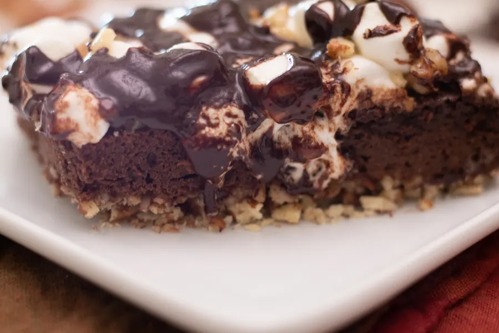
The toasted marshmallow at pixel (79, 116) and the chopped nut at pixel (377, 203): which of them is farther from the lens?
the chopped nut
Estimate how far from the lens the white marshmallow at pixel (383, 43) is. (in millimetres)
158 millimetres
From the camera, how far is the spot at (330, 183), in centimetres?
16.6 centimetres
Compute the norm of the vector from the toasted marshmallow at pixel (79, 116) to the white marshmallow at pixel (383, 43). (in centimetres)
5.9 centimetres
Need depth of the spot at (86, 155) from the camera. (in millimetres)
147 millimetres
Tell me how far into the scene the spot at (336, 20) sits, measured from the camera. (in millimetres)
165 millimetres
